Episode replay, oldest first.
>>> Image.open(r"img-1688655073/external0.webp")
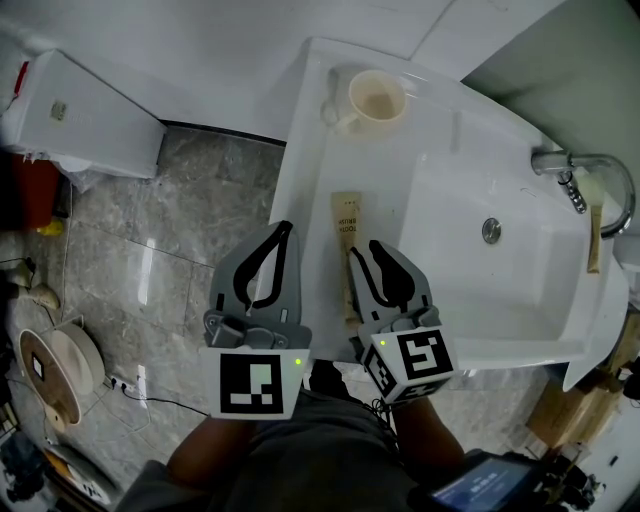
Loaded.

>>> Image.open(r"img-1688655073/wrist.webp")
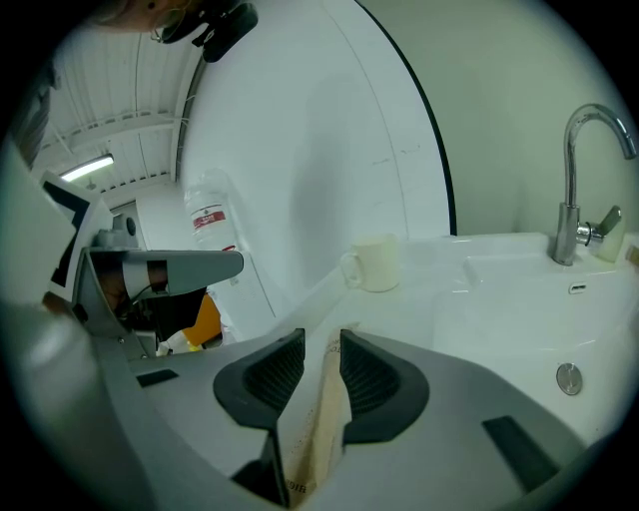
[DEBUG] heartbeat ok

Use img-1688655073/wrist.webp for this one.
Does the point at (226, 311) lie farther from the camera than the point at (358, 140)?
yes
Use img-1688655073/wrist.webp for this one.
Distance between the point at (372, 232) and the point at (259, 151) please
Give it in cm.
about 57.7 cm
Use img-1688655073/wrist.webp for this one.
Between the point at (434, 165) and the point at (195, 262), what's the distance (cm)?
about 41.2 cm
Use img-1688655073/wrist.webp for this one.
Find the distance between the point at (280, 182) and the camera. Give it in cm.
about 52.7 cm
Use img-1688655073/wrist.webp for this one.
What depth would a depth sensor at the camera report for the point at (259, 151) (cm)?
about 54.1 cm
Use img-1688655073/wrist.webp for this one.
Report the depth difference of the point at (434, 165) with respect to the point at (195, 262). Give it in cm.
about 13.7 cm
